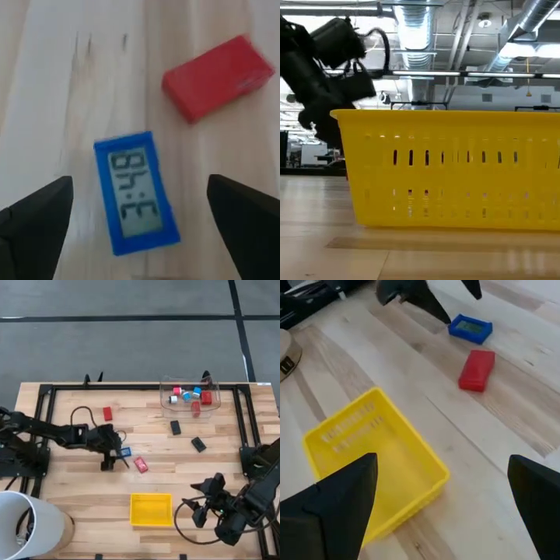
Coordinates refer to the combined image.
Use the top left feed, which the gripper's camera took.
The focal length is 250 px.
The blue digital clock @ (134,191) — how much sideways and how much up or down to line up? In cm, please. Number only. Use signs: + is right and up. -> -0.2, -1.7
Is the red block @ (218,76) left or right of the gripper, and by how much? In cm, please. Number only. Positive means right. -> +5.0
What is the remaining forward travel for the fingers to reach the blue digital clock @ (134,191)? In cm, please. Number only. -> 2.5
